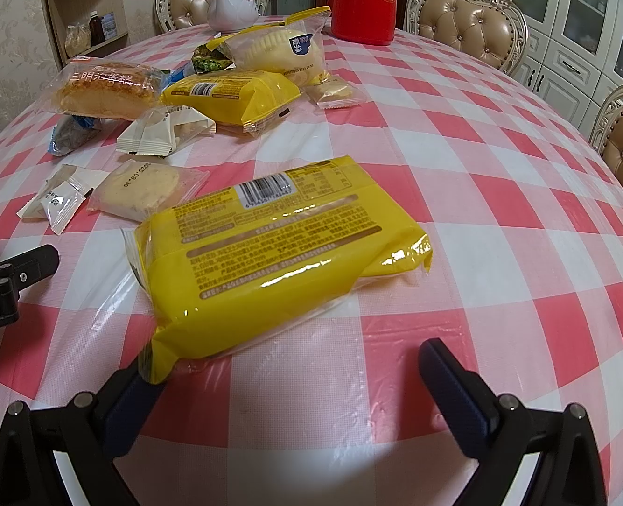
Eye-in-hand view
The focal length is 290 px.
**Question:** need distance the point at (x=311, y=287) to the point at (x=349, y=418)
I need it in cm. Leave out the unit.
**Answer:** 5

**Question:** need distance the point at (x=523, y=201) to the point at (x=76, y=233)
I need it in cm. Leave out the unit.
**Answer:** 34

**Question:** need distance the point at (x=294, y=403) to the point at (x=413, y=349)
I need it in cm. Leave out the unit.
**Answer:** 6

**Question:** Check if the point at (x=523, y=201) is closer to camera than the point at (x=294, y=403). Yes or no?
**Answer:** no

